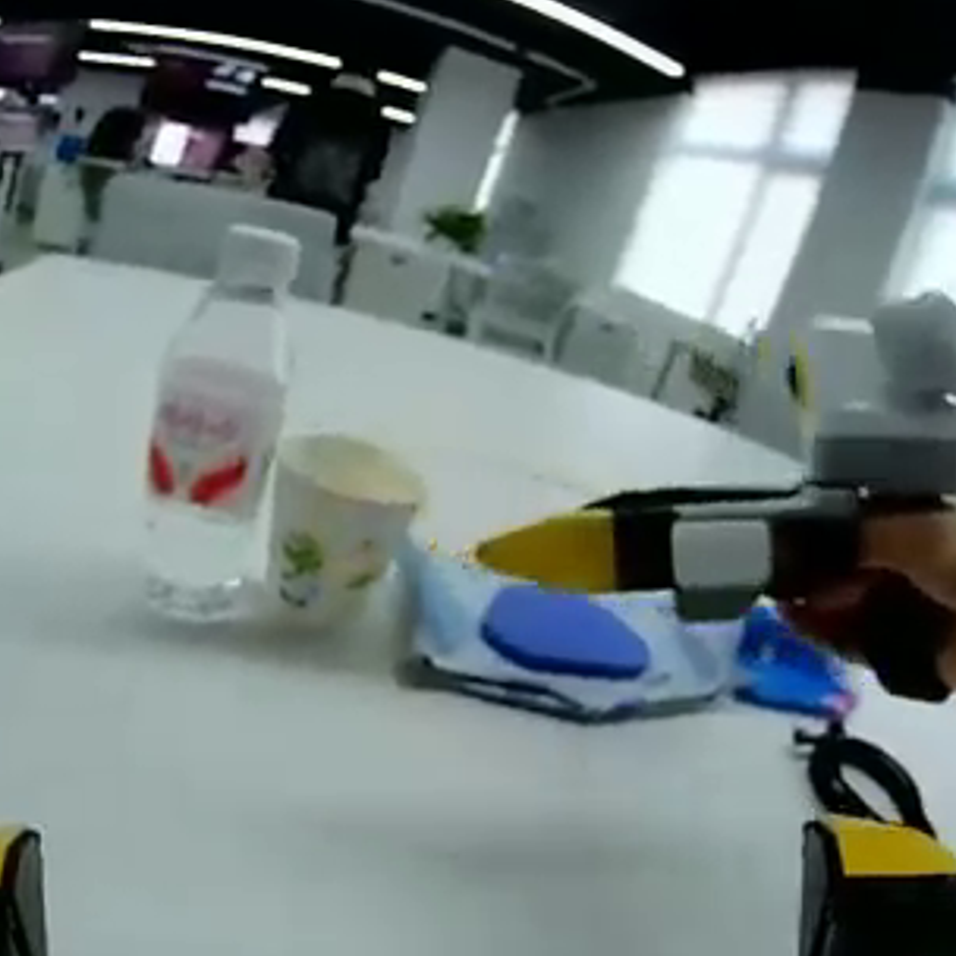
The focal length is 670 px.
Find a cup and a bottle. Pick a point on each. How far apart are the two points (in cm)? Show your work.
Cup: at (347, 498), depth ~ 28.5 cm
Bottle: at (221, 397), depth ~ 25.0 cm
Offset in the image plane ~ 6.0 cm
Depth offset = 28.5 - 25.0 = 3.5 cm
Straight-line distance = sqrt(offset in the image plane**2 + depth offset**2) = sqrt(6.0**2 + 3.5**2) = 6.9 cm
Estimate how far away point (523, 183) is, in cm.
523.2
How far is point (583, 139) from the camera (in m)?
4.792
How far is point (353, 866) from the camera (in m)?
0.218
